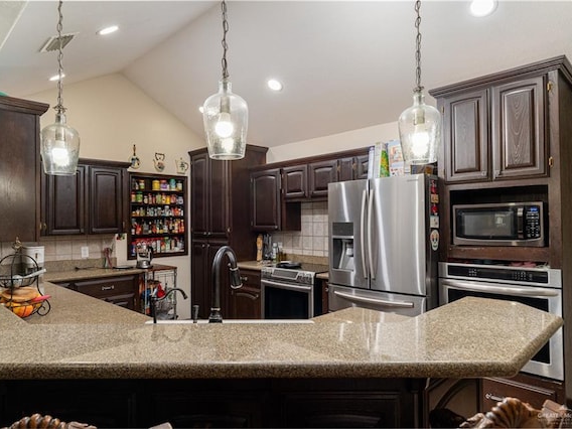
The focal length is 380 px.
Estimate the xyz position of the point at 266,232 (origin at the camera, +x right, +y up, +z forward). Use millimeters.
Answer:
(-271, -240, 5107)

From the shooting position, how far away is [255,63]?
3.92 meters

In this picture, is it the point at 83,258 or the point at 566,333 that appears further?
the point at 83,258

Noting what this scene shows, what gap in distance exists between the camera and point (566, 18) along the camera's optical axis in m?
2.55

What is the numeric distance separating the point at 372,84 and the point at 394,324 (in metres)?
2.78

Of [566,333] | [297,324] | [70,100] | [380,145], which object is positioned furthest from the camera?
[70,100]

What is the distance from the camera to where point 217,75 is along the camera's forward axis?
4303 mm

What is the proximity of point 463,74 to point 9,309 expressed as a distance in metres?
3.60

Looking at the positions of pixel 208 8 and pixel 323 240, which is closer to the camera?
pixel 208 8

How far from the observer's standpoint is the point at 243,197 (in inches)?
193

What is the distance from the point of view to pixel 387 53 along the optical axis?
3.26 m

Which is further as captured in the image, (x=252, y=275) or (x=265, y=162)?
(x=265, y=162)

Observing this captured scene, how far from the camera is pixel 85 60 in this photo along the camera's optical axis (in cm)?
376

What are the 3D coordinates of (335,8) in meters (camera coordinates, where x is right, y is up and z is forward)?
(0.40, 1.66, 3.05)

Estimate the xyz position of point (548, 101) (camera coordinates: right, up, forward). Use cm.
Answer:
(170, 74, 251)

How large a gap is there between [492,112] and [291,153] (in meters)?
2.65

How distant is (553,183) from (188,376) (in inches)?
101

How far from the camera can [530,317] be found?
58.3 inches

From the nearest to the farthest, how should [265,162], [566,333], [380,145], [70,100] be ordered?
[566,333] → [380,145] → [70,100] → [265,162]

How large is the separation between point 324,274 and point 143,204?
2.75 m

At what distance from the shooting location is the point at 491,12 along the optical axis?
267 cm

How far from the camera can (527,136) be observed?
8.43ft

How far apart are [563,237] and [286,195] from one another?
9.01 feet
